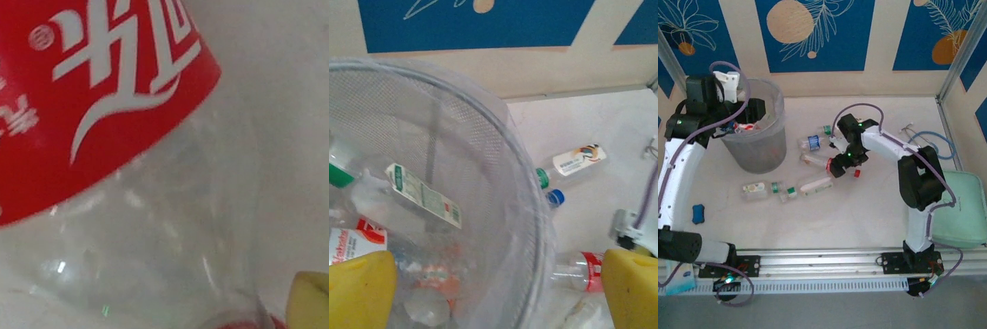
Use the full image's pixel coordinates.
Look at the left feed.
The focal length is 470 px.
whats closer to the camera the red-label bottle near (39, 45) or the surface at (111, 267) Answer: the red-label bottle near (39, 45)
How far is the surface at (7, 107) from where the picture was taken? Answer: 68 mm
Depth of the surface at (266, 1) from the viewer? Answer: 120 mm
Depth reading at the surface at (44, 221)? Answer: 82 mm
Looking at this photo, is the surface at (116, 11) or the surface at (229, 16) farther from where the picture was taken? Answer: the surface at (229, 16)
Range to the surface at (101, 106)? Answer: 71 mm
